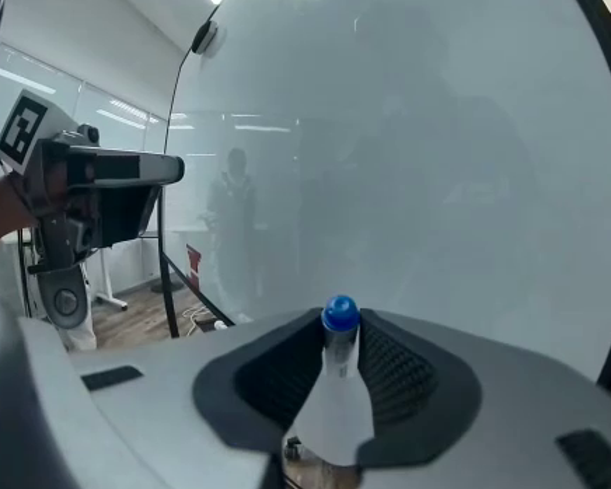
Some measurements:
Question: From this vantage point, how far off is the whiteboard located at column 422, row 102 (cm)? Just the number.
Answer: 11.0

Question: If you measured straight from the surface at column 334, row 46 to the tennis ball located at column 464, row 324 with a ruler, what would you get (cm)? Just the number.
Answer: Not in frame

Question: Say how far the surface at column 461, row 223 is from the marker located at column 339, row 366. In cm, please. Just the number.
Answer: 11.2

